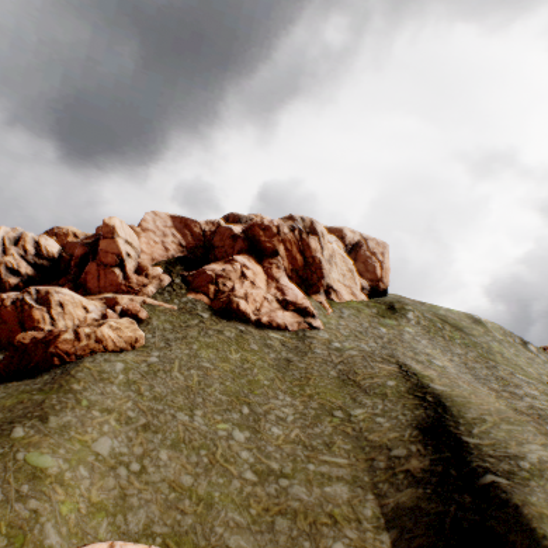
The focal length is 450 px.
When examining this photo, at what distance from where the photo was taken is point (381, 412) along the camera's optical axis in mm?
33272

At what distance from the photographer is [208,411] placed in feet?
101

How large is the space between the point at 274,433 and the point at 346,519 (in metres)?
8.53

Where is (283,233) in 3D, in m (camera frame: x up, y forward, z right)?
(4.62, 57.89, 0.86)

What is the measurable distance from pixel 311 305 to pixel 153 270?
63.8ft

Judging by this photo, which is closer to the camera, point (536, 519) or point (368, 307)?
point (536, 519)

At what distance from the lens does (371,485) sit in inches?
1008

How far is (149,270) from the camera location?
51.6m

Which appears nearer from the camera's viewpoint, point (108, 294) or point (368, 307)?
point (108, 294)

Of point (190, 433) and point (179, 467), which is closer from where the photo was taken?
point (179, 467)

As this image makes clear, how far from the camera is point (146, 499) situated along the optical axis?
70.8 feet

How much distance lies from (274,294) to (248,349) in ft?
37.3

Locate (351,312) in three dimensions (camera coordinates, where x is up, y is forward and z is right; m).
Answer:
(-5.17, 57.23, 9.44)

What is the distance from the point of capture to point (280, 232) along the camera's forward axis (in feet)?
191

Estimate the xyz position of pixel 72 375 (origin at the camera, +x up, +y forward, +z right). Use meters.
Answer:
(-7.14, 29.32, -14.08)

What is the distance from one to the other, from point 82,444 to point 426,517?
1856cm

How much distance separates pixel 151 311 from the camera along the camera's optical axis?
44.4m

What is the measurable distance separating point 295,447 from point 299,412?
4573 millimetres

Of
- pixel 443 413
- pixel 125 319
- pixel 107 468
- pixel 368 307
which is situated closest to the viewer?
pixel 107 468

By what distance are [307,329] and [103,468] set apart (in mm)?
30154

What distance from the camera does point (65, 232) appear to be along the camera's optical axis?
59.2 m

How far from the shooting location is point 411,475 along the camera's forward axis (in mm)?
25456

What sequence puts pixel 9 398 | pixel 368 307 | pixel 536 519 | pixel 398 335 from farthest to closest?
1. pixel 368 307
2. pixel 398 335
3. pixel 9 398
4. pixel 536 519
